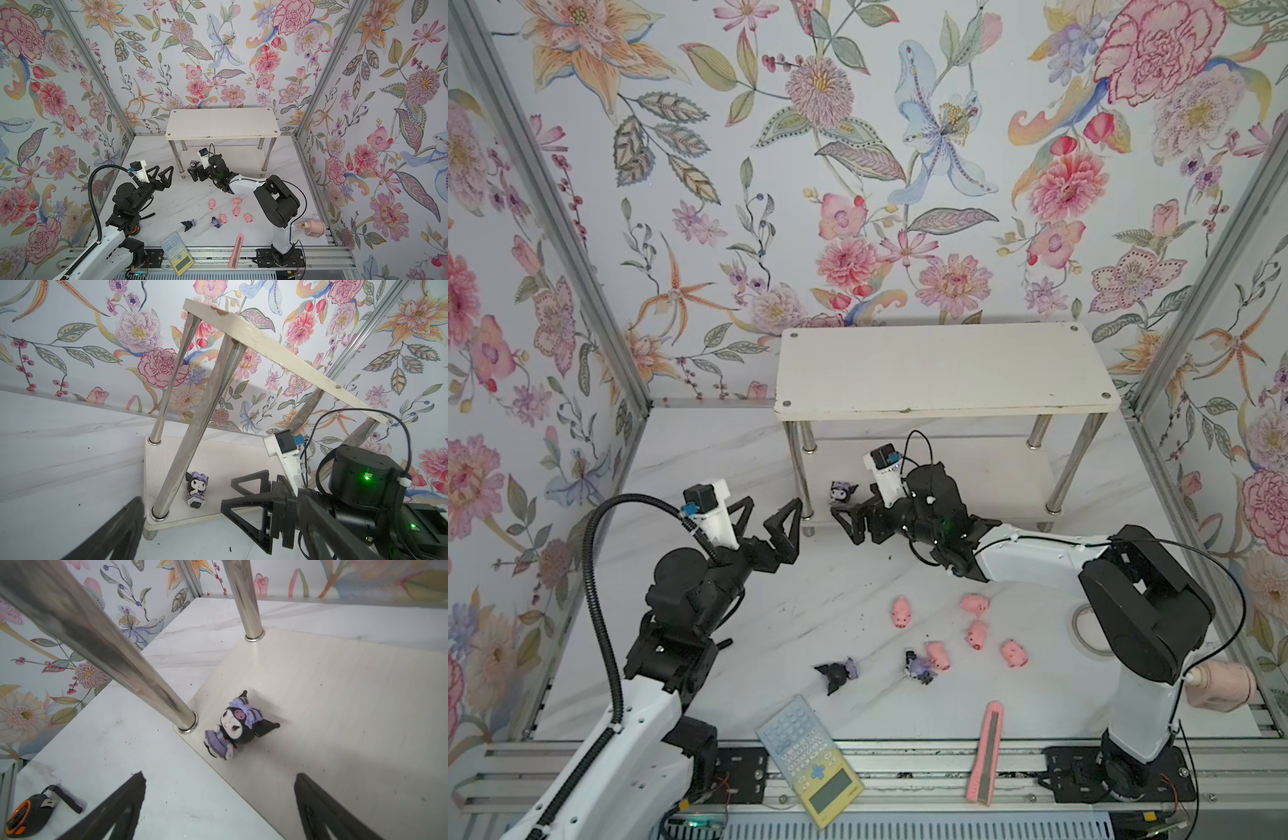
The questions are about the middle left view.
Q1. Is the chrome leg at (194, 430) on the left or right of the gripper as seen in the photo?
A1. Left.

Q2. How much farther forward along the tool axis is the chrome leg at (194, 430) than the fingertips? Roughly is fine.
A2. 10 cm.

